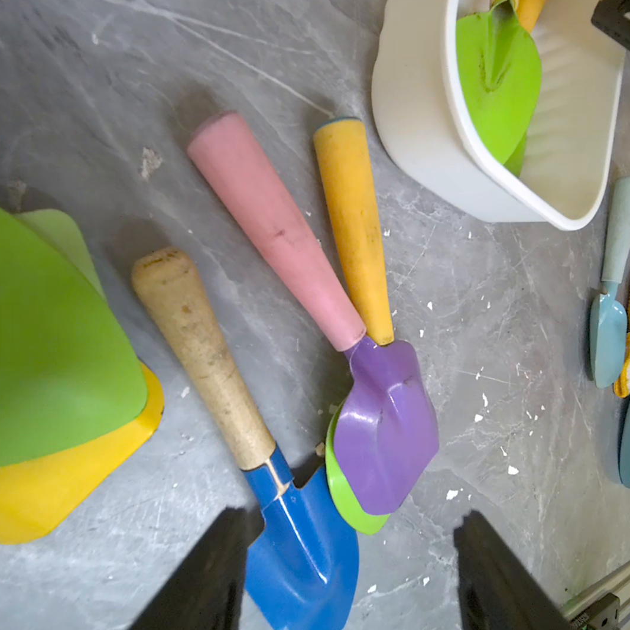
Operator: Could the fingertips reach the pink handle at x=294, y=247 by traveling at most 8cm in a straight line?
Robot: No.
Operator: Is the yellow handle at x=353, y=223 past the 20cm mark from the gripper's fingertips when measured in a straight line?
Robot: No.
